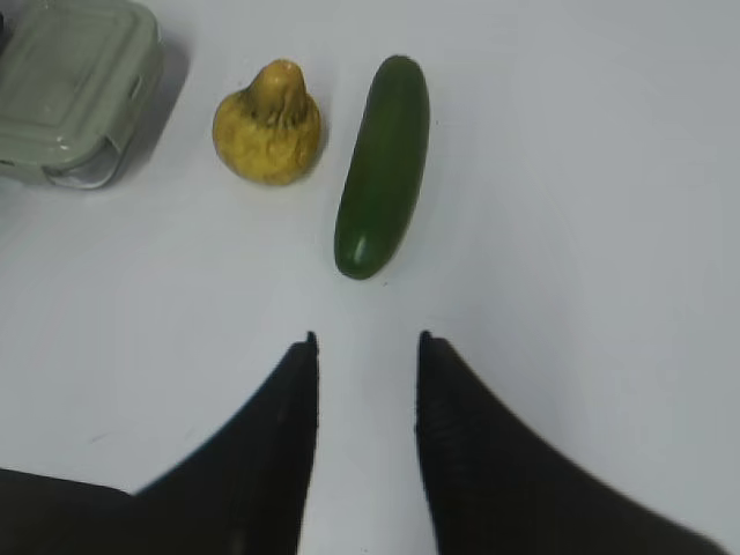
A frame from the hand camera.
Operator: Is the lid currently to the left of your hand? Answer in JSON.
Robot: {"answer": true}
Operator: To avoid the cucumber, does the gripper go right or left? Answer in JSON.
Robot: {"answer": "left"}
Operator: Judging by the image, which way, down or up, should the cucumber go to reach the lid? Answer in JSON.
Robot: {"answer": "up"}
